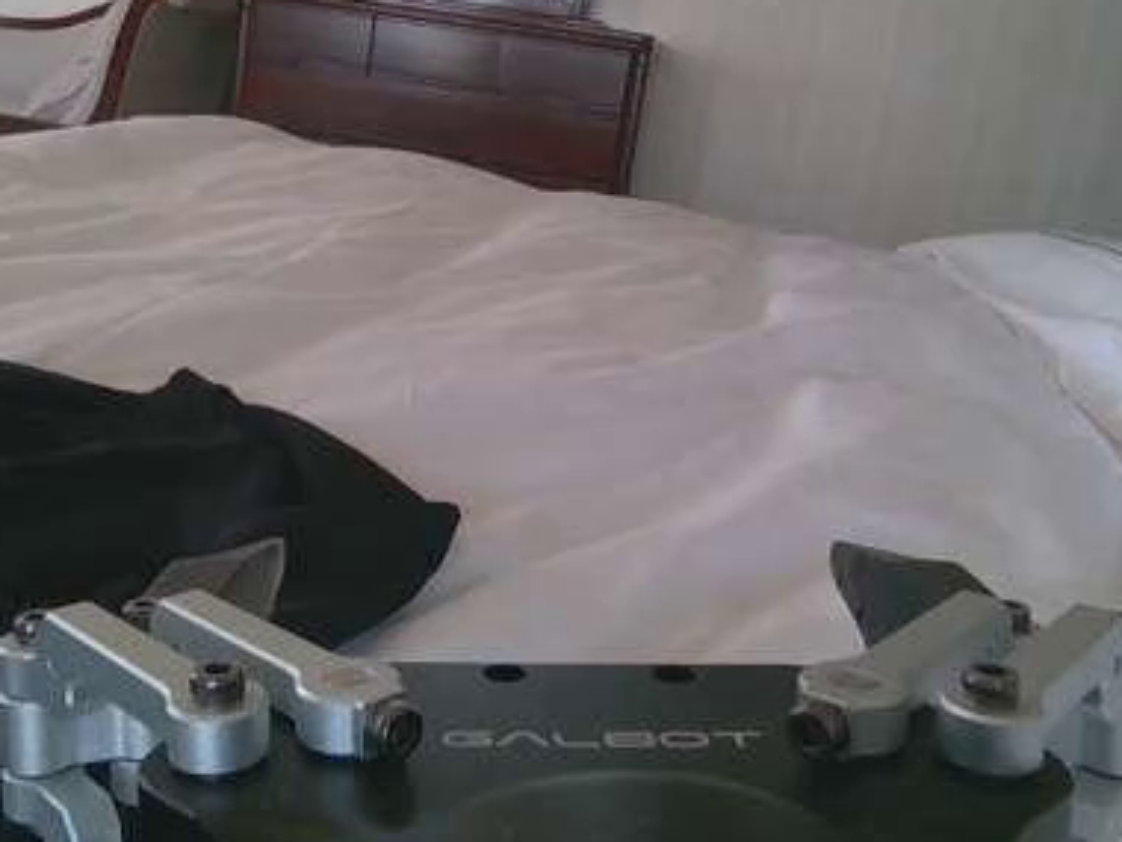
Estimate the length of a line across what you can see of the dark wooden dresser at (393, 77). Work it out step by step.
Physical size ≈ 113.2 cm
Opposite edges: (239, 54), (639, 114)
Size in pixels = sqrt((639 - 239)^2 + (114 - 54)^2) = 404 px
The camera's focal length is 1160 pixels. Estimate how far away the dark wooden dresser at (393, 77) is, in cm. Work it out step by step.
Depth = focal length * physical size / size in pixels = 1160 * 113.2 / 404 = 325.0 cm
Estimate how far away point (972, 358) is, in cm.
87.8
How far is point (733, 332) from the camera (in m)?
0.869
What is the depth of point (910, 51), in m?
3.426
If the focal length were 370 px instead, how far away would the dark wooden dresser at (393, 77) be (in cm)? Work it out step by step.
Depth = focal length * physical size / size in pixels = 370 * 113.2 / 404 = 103.7 cm
